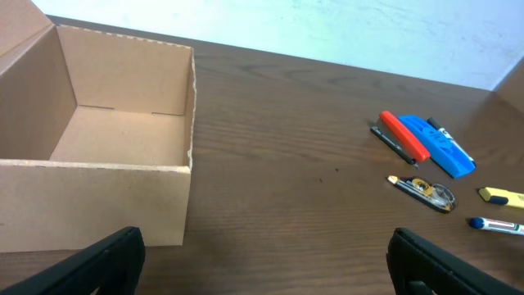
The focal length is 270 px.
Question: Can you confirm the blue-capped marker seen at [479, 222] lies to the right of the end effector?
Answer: yep

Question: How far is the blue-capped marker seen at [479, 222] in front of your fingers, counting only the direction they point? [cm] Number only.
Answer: 20.0

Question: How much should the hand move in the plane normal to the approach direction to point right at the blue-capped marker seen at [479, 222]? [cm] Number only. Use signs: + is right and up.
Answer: (28.6, -17.0)

